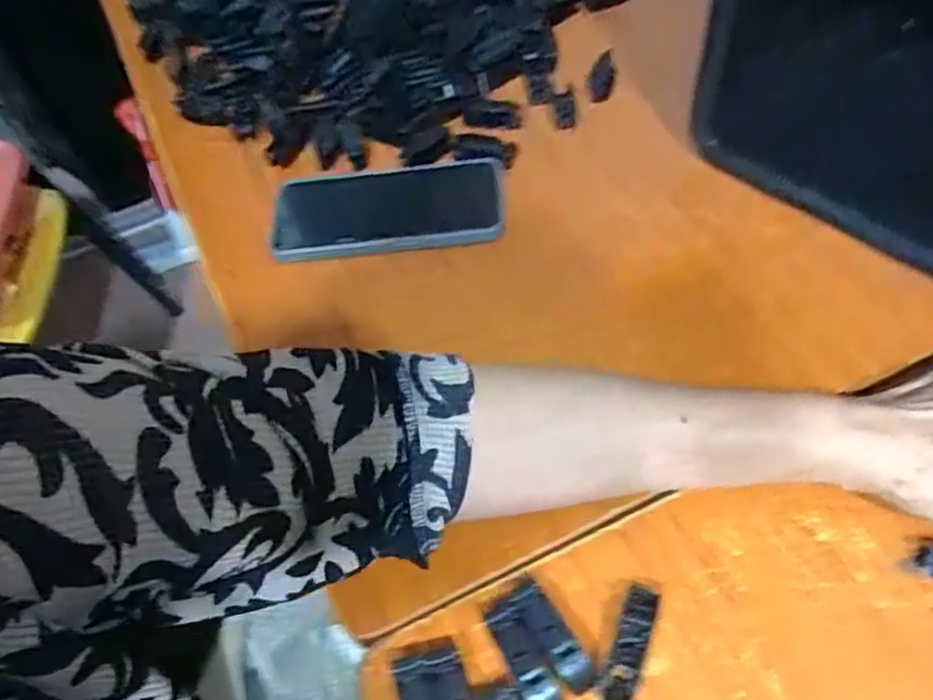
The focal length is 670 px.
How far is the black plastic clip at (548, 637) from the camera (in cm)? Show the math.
Edge pixels: (517, 584), (589, 689)
Physical size ≈ 5.9 cm
Size in the image = √((589 - 517)² + (689 - 584)²) = 127 px
Depth = focal length × physical size / size in the image = 670 × 5.9 / 127 = 31.1 cm
